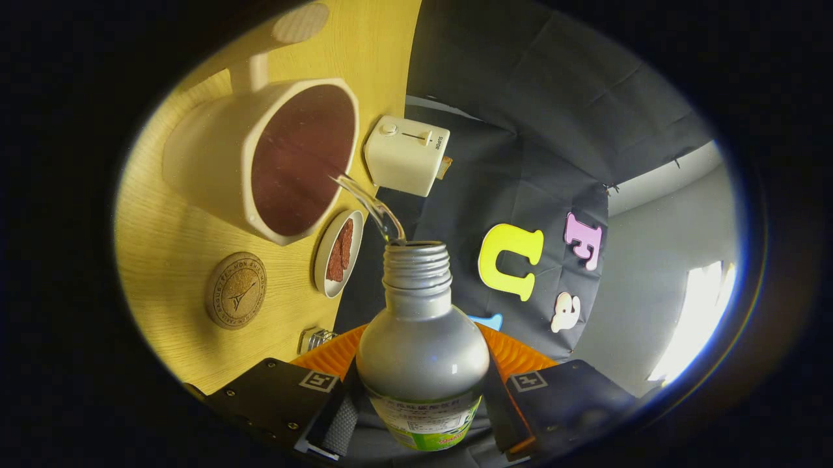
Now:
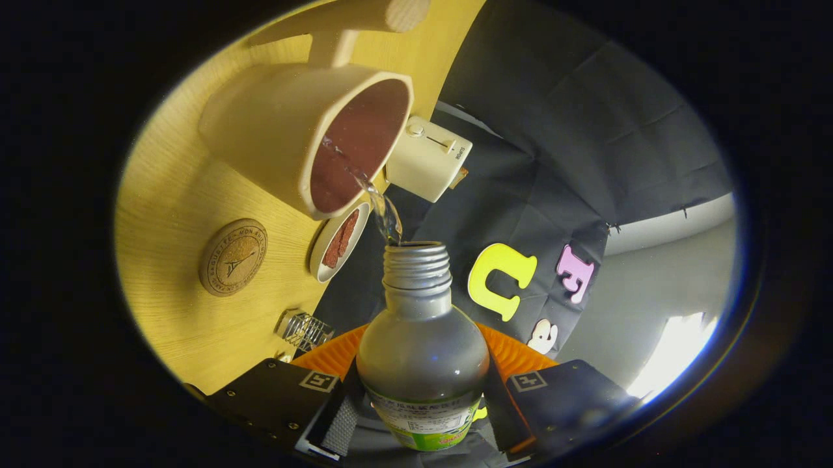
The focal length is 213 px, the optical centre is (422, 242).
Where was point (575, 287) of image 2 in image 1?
[587, 254]
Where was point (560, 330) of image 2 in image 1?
[582, 300]
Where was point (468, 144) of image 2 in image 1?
[446, 132]
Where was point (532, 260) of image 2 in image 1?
[538, 234]
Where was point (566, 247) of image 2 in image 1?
[569, 215]
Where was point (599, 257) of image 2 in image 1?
[604, 220]
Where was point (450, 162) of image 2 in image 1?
[431, 154]
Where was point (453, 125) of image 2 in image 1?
[430, 116]
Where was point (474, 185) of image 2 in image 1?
[462, 172]
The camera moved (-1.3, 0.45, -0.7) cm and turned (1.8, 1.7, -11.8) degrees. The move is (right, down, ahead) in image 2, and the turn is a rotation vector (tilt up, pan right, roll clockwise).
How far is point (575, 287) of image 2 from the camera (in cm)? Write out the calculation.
In image 1: (587, 254)
Lens distortion: too large to triangulate
Depth by eye ≈ 99.0 cm
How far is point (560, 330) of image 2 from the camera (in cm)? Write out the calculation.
In image 1: (582, 300)
Lens distortion: too large to triangulate
Depth by eye ≈ 95.3 cm
